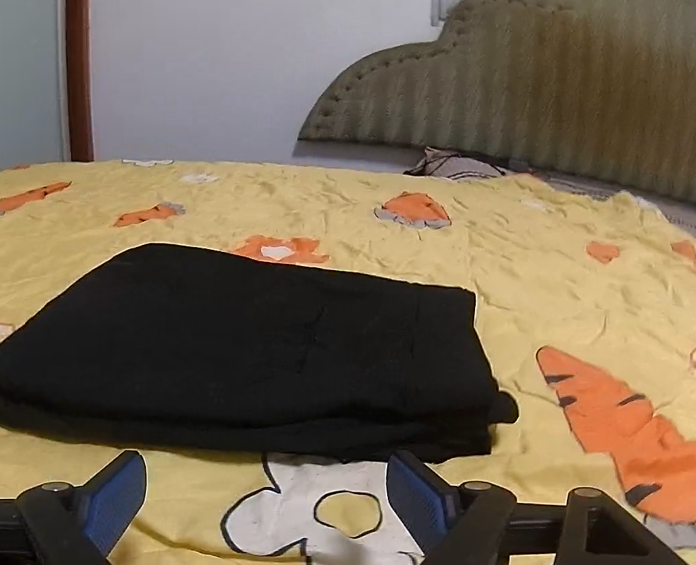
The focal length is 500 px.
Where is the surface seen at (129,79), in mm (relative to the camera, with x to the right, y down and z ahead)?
(-702, -705, 1492)

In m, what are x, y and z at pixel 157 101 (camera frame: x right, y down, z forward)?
(-0.608, -0.618, 1.520)

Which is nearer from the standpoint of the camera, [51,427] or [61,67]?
[51,427]

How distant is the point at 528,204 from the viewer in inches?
32.67

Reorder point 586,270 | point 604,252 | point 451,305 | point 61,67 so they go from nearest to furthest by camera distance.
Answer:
point 451,305
point 586,270
point 604,252
point 61,67

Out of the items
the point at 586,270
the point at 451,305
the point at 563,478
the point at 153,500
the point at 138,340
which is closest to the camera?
the point at 153,500

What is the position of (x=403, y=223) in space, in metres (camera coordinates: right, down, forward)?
(0.068, -0.071, 0.608)

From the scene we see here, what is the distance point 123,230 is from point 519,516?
0.53m

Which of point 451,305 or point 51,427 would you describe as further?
point 451,305

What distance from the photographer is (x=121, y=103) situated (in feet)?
4.99

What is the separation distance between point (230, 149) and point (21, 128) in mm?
670

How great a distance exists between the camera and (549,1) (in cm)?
128.7

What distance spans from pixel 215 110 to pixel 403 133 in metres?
0.59

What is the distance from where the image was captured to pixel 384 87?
4.718 feet

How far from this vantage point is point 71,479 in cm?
19.2

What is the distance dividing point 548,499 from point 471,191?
28.26 inches

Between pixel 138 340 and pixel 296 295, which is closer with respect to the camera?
pixel 138 340

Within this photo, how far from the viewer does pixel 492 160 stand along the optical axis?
1.49 metres

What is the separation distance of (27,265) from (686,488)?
55.2 cm

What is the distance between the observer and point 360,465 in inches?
9.08

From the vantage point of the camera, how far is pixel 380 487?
220 millimetres

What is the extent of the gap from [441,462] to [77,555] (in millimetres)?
207

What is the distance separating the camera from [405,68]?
1411 mm
